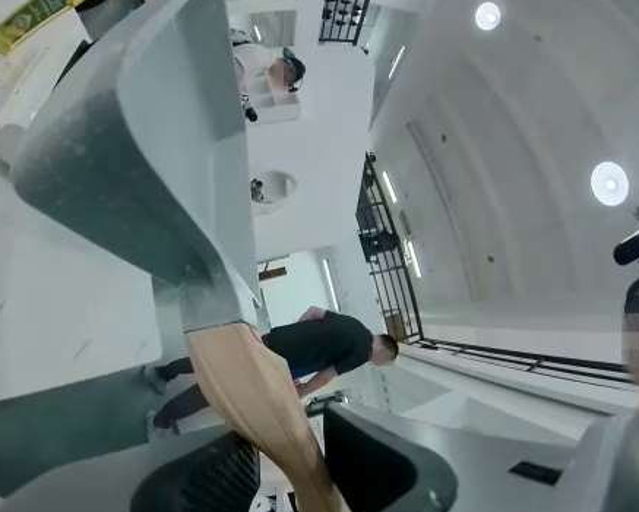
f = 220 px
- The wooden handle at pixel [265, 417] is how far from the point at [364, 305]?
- They're about 13.4ft apart.
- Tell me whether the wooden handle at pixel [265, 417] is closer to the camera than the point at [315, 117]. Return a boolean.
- True
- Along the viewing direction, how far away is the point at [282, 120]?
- Maybe 9.3ft.
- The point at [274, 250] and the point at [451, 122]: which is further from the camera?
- The point at [451, 122] lies farther out.
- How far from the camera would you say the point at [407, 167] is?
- 18.1ft, roughly.
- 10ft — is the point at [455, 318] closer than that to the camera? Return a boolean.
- False
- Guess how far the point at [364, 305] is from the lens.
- Roughly 13.1ft.
